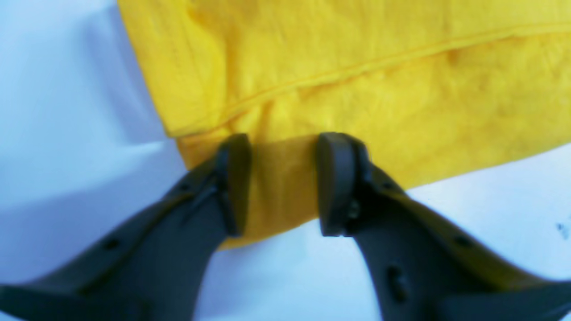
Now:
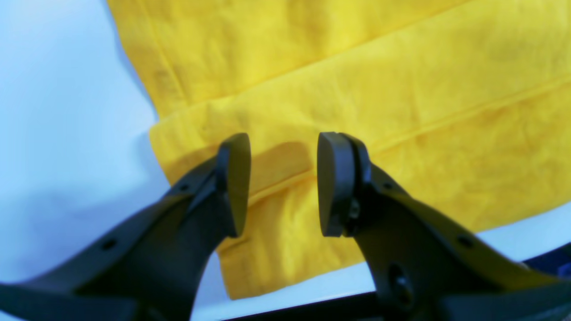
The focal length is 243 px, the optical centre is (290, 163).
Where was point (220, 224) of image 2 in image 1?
on the gripper
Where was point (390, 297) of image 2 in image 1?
on the gripper
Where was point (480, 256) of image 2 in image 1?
on the gripper
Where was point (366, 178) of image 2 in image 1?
on the gripper
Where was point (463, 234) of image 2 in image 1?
on the gripper
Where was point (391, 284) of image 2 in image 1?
on the gripper
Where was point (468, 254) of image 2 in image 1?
on the gripper
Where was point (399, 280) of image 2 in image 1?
on the gripper
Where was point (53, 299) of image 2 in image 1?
on the gripper
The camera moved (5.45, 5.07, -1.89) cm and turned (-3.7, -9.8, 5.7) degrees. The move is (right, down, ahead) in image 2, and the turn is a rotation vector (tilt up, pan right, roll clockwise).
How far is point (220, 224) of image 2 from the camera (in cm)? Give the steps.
Same point in image 1: it moves with the camera, so can't triangulate
Depth ≈ 9.4 cm
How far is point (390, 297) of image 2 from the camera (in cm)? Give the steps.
Same point in image 1: it moves with the camera, so can't triangulate
Depth ≈ 7.9 cm
